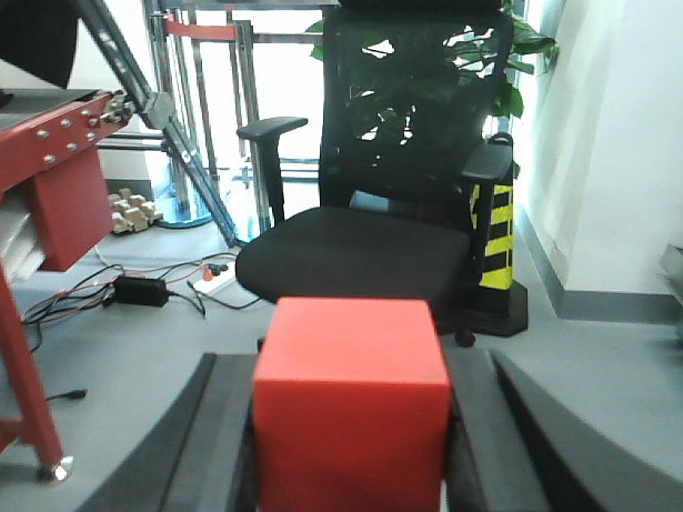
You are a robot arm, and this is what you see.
farther from camera (point x=189, y=207 vs point x=333, y=504):
point x=189, y=207
point x=344, y=116 distance from lens:
1.44 metres
point x=164, y=455 depth:
0.08 metres
